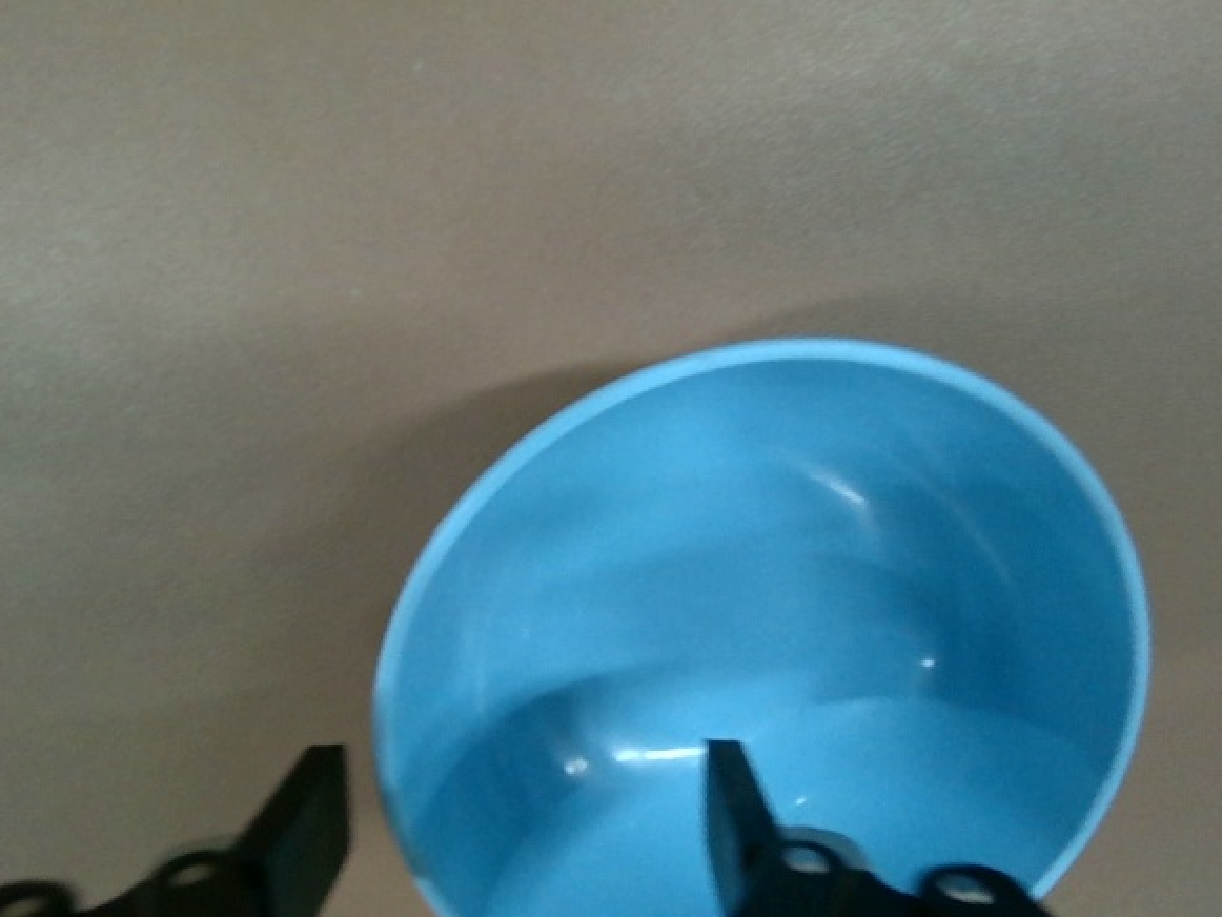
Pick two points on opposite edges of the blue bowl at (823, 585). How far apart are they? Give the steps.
Physical size ≈ 13.7 cm
Edge pixels: (373, 713), (1141, 576)
Size in pixels = √((1141 - 373)² + (713 - 576)²) = 780 px
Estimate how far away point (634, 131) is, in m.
0.160
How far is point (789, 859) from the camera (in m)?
0.111
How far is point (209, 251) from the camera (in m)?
0.160
